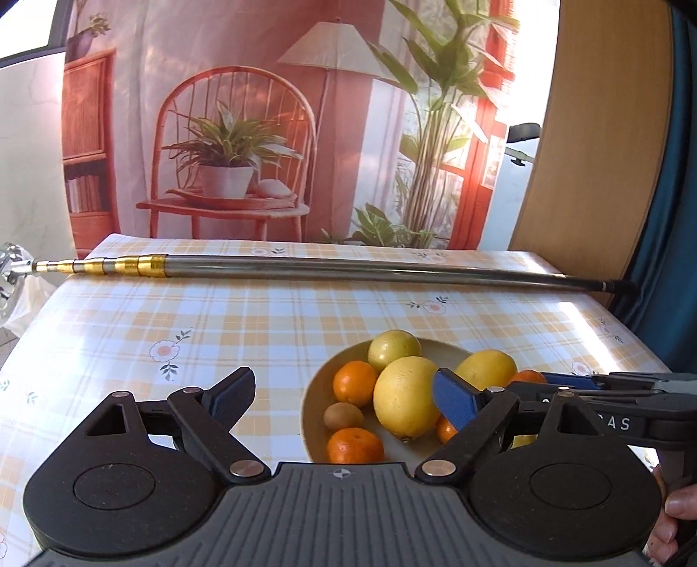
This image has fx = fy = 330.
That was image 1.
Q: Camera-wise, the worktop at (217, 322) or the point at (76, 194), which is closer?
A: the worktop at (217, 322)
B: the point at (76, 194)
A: A
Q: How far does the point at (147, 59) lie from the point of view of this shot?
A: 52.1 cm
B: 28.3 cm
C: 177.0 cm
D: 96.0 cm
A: A
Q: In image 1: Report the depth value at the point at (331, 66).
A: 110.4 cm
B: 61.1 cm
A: B
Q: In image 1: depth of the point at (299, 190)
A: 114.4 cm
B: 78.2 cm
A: B
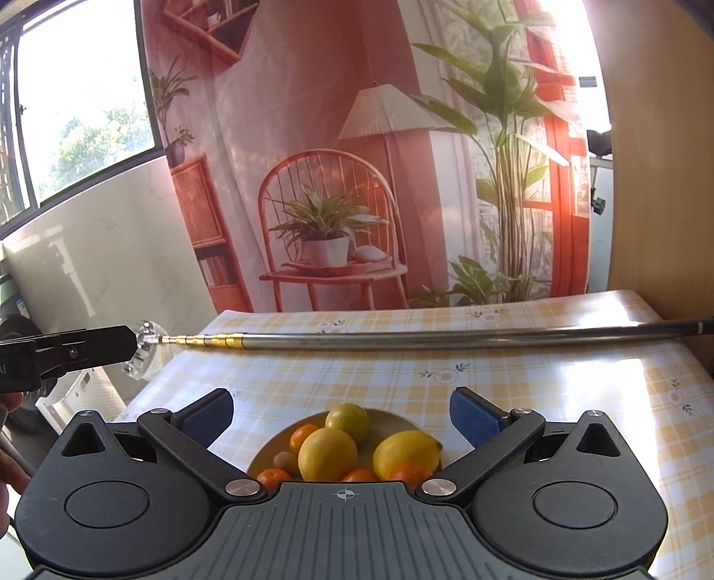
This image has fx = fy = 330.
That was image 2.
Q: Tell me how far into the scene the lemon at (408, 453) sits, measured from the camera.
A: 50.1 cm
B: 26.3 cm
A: B
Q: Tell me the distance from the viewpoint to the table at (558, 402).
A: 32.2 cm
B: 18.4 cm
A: A
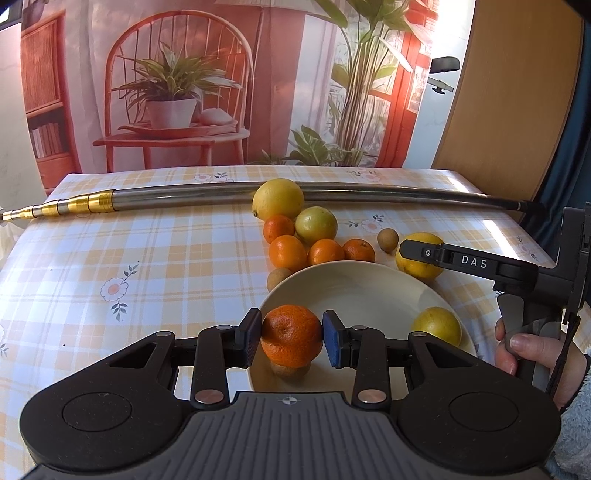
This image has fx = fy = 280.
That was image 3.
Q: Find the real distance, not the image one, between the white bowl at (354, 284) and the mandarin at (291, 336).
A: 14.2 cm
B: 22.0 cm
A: A
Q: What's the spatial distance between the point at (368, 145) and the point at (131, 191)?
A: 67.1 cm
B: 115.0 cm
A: A
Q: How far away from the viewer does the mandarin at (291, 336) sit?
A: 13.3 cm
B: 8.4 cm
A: A
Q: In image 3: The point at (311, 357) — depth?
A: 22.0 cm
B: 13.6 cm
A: B
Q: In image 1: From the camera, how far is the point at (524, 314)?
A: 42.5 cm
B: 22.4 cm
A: A
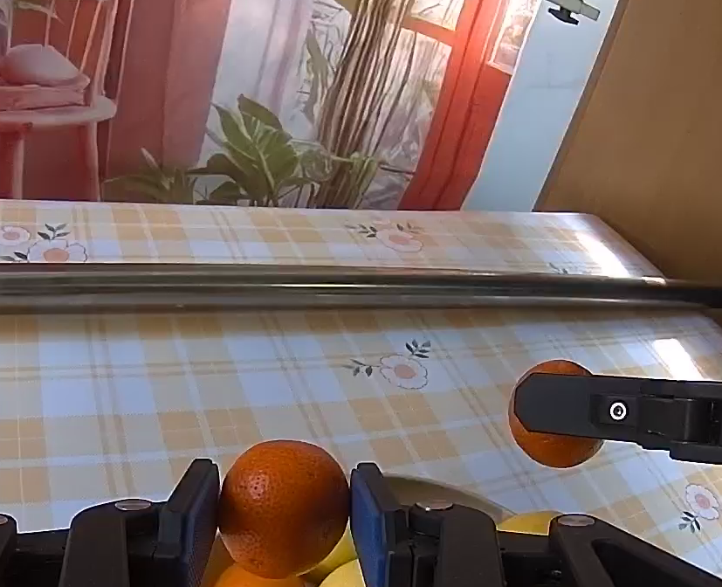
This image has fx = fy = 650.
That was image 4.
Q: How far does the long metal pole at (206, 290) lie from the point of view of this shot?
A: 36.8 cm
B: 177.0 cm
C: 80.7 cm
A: A
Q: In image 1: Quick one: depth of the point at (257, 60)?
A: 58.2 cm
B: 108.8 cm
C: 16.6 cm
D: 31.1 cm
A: A
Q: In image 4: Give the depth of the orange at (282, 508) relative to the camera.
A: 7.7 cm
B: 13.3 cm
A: B
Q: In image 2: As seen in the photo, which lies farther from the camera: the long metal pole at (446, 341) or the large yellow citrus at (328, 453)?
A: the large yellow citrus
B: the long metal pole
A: B
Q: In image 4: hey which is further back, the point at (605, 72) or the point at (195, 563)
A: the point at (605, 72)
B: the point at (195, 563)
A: A
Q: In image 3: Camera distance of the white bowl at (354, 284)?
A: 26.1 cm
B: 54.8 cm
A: A
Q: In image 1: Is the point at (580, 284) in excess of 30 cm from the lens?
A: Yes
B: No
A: A
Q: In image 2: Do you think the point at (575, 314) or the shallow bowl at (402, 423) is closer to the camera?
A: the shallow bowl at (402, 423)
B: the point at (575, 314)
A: A
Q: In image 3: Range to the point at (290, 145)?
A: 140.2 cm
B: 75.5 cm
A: B
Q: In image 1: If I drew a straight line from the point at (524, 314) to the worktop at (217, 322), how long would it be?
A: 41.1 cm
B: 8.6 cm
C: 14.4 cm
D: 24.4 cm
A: A
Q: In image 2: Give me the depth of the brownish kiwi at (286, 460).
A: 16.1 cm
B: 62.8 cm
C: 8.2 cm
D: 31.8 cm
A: D
